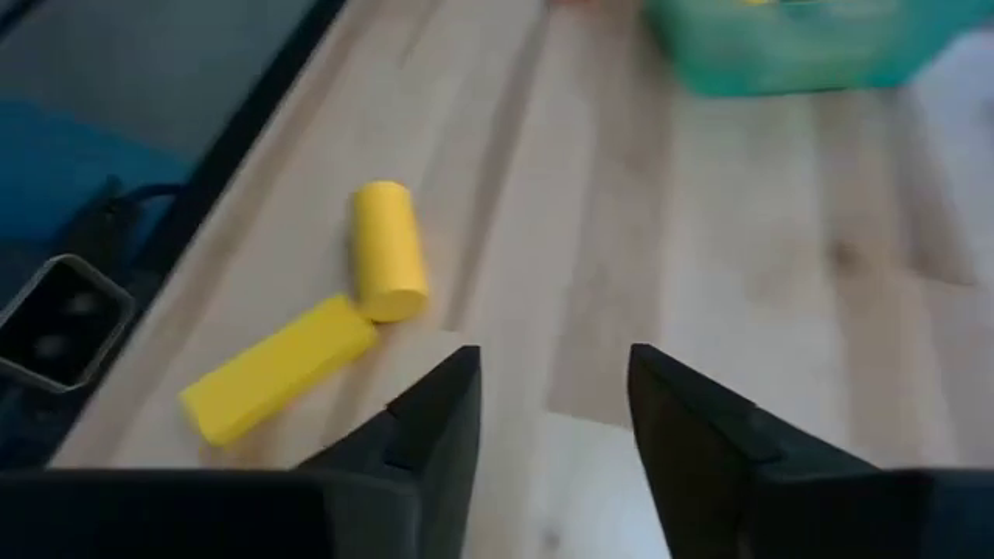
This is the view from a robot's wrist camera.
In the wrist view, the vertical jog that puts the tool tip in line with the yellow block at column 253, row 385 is five centimetres down.
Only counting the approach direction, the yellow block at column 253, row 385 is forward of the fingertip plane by eight centimetres.
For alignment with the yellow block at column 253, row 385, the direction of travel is left.
